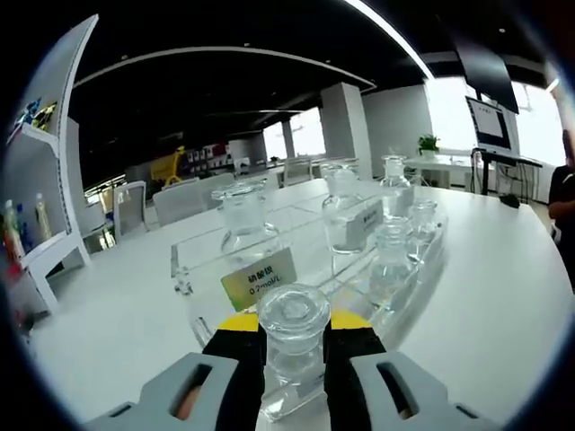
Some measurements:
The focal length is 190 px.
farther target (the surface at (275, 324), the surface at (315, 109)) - The surface at (315, 109)
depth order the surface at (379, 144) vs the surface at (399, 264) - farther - The surface at (379, 144)
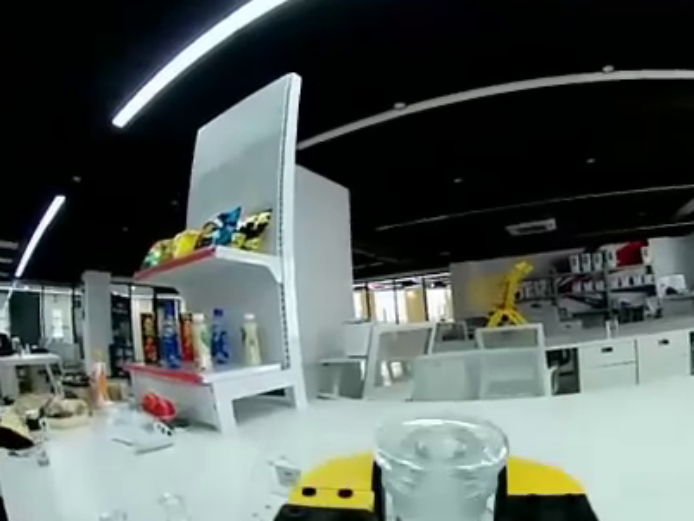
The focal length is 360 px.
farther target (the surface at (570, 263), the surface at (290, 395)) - The surface at (570, 263)
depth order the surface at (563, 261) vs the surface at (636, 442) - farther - The surface at (563, 261)
